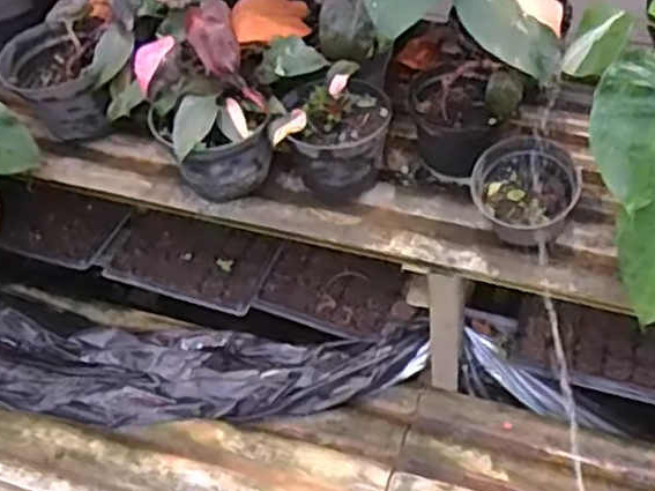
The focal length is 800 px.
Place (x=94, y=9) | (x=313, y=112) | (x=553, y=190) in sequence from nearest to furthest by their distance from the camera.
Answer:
1. (x=553, y=190)
2. (x=313, y=112)
3. (x=94, y=9)

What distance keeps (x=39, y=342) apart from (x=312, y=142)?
63.1 centimetres

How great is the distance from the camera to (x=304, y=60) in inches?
40.27

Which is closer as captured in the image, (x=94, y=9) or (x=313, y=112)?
(x=313, y=112)

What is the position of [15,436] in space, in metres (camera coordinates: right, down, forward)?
(-0.480, 0.297, 1.294)

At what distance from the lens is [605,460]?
44.09 inches

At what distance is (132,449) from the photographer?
4.062ft

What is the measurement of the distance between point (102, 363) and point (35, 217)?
0.338 m

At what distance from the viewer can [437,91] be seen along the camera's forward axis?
3.760 ft

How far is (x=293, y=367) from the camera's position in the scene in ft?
4.198

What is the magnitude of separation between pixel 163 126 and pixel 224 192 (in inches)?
4.68

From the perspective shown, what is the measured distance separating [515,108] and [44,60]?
0.729 meters

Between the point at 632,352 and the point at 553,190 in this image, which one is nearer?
the point at 553,190

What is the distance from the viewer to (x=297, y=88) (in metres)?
1.120

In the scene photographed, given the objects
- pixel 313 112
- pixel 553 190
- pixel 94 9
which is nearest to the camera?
pixel 553 190

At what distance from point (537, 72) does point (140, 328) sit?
0.825 meters

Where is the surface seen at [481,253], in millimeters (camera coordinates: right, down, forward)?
(201, 10, 1023)

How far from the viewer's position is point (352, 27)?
109.5 cm

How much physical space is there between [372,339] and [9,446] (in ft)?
1.924

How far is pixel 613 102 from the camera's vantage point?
31.05 inches

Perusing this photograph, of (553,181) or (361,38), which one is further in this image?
(361,38)

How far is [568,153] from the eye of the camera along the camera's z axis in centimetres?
97.2

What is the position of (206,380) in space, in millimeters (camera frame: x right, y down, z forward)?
(-188, 215, 1296)
